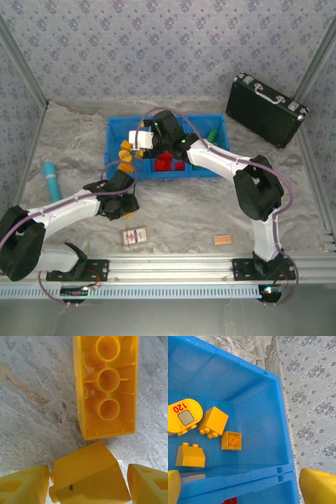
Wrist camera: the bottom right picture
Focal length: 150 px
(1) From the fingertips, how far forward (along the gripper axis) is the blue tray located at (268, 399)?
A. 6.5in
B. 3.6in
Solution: A
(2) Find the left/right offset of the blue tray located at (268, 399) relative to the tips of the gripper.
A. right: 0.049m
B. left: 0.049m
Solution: A
